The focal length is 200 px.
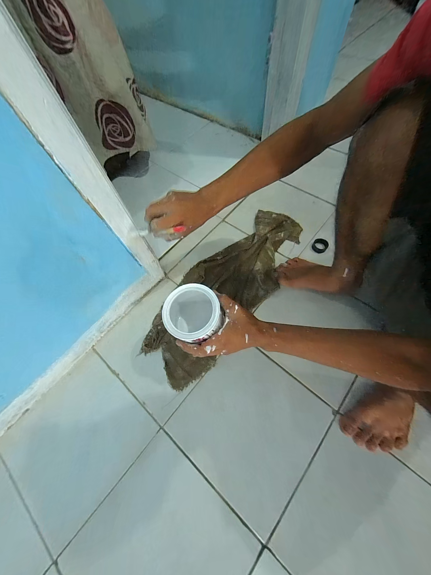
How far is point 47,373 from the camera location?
53.2 centimetres

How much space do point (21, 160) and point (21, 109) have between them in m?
0.060

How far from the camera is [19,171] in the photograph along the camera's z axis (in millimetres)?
285

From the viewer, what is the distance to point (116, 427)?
1.658ft

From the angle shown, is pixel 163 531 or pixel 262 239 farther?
pixel 262 239

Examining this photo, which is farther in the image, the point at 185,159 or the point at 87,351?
the point at 185,159

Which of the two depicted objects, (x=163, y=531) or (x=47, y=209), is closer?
(x=47, y=209)

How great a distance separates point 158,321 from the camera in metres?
0.609

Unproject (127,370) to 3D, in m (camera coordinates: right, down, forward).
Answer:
(-0.242, 0.227, 0.561)

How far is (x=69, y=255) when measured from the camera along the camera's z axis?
1.311ft

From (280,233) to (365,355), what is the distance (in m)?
0.479

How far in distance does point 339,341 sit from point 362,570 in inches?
18.31

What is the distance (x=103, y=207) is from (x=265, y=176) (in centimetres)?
32.9

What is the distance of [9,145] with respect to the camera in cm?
26.4

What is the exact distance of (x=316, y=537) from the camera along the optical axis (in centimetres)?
41.4

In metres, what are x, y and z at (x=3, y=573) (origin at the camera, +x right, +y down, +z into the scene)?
(-0.423, 0.570, 0.406)

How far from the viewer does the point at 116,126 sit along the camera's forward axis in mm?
730

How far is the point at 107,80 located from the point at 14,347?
31.55 inches

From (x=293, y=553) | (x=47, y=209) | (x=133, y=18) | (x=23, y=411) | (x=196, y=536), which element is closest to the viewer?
(x=47, y=209)

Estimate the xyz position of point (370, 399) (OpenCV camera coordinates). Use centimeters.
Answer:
(36.6, 26.4, 48.3)

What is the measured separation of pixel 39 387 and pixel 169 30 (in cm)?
131.1

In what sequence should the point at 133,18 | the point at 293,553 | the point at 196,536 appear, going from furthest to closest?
the point at 133,18 > the point at 196,536 > the point at 293,553

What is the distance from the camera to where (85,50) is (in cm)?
55.9
